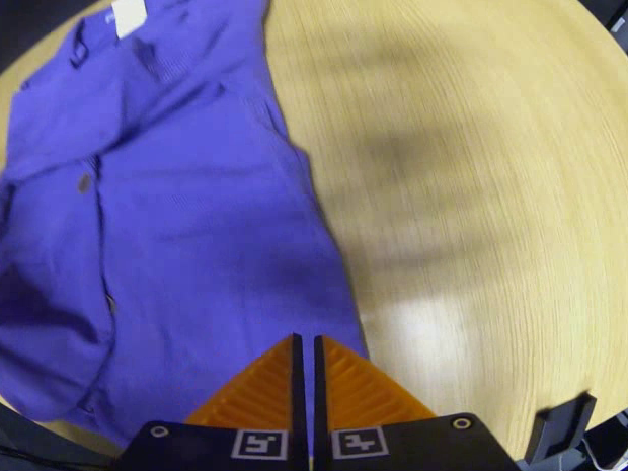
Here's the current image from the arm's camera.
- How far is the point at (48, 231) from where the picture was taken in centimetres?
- about 23.7 centimetres
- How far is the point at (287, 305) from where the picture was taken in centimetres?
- about 19.8 centimetres
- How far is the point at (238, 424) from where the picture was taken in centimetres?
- about 8.0 centimetres
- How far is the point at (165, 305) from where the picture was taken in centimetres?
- about 20.9 centimetres
